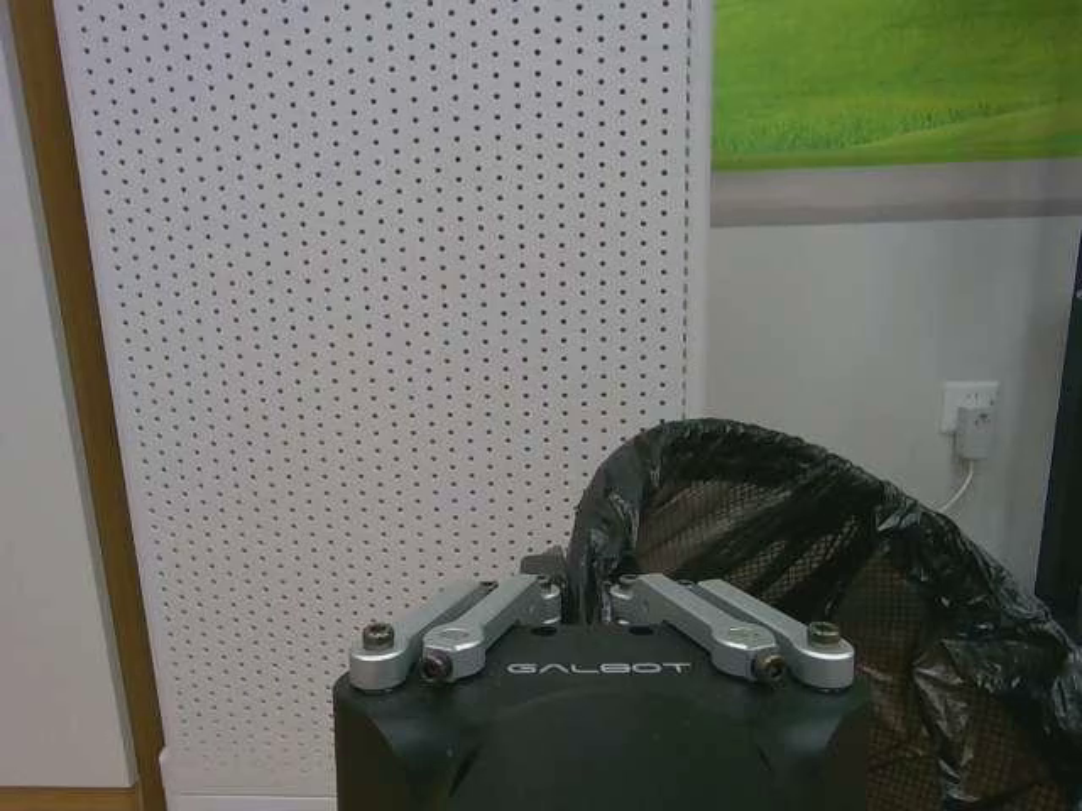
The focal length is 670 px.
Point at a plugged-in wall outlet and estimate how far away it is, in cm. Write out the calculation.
Location: (959, 392)
Opposite edges: (944, 407), (994, 407)
Apparent size = 994 - 944 = 50 px
Actual size: about 7.9 cm
Distance from the camera = focal length * actual size / apparent size = 670 * 7.9 / 50 = 105.9 cm
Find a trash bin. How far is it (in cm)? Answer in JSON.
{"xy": [761, 524], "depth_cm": 27.6}
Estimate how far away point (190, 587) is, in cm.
64.3
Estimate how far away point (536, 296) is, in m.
0.571
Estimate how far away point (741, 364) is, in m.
1.094
